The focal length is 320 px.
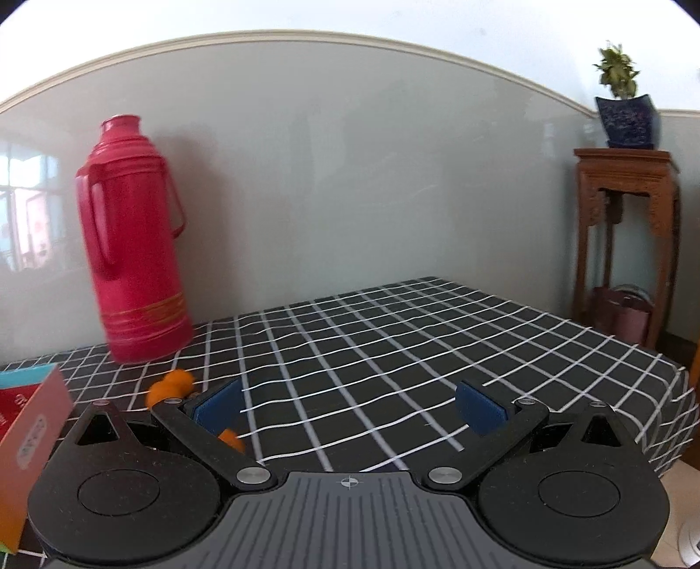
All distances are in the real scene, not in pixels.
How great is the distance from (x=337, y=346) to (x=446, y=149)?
0.53 meters

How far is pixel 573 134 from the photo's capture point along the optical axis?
2.727 ft

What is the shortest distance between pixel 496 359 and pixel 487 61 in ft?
2.73

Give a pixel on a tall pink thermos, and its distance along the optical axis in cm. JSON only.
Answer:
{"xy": [131, 244], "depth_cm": 35.5}

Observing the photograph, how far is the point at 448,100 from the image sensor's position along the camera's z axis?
633 mm

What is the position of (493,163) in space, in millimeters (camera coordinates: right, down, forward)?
(367, -349, 719)

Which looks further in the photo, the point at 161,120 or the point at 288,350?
the point at 161,120

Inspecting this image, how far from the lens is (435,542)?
39mm

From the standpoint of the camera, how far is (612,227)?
861 mm

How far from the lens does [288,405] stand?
0.29 meters

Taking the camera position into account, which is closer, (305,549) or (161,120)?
(305,549)

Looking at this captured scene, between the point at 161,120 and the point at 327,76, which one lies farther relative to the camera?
the point at 327,76

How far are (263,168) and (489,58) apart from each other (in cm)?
71.8

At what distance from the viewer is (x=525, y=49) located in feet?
2.31

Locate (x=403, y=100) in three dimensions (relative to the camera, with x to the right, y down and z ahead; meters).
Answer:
(0.117, -0.430, 0.597)

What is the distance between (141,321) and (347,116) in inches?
20.15

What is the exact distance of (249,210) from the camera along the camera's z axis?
54.3cm

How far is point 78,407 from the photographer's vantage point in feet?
0.90

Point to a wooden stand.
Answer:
[625,169]
